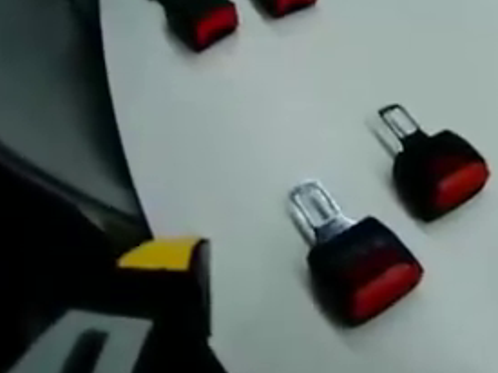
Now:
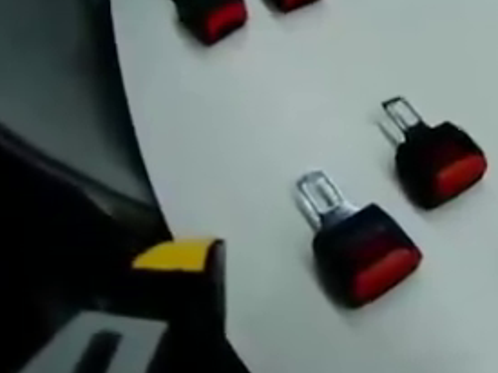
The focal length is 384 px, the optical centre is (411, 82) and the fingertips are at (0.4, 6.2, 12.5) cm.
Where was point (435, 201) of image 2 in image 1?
[436, 213]
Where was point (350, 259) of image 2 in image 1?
[348, 275]
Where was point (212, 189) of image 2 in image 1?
[203, 198]
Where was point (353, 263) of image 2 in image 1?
[351, 279]
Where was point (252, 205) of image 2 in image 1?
[244, 217]
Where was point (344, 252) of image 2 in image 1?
[341, 268]
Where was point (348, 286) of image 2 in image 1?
[346, 304]
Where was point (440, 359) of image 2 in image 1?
out of view
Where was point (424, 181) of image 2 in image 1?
[424, 192]
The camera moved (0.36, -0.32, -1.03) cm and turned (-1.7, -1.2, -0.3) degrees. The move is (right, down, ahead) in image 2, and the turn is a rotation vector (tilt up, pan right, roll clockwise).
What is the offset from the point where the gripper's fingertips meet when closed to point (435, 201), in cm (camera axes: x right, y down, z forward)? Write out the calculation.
Same point in image 1: (436, 213)
Lens distortion: small
Without the rotation = (436, 213) rotated by (1.7, 1.2, 0.3) degrees = (443, 201)
Parallax in x = 443 - 435 = 8 px, too small to triangulate
Depth by eye ≈ 23.8 cm
Right of the camera ≈ 1.5 cm
Down from the camera ≈ 7.7 cm
Offset = (right, down, depth) - fingertips = (1.5, 7.7, 23.8) - (0.4, 6.2, 12.5) = (1.1, 1.5, 11.3) cm
Would the fingertips close on that exact spot? no
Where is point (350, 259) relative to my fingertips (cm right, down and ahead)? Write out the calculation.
Same point in image 1: (348, 275)
Lens distortion: too large to triangulate
Depth by eye ≈ 18.4 cm
Right of the camera ≈ -3.2 cm
Down from the camera ≈ 9.3 cm
Offset = (right, down, depth) - fingertips = (-3.2, 9.3, 18.4) - (0.4, 6.2, 12.5) = (-3.6, 3.1, 5.9) cm
Would the fingertips close on that exact spot? no
